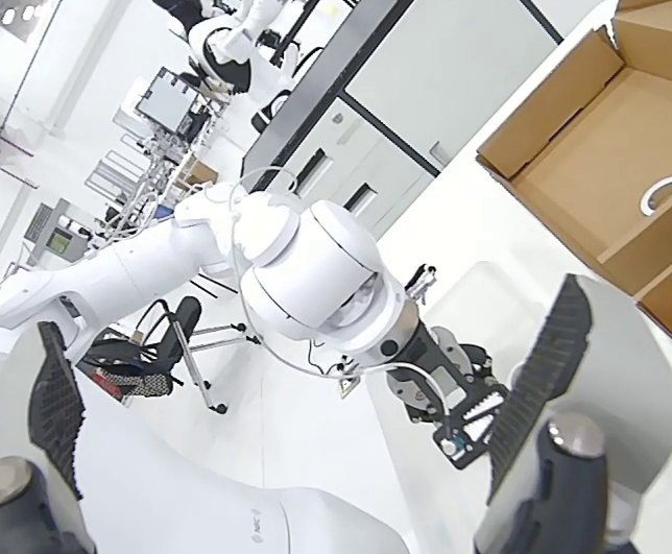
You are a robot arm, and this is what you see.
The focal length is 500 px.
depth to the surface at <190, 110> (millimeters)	4569
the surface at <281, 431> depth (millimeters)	2612
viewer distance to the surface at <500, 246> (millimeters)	680
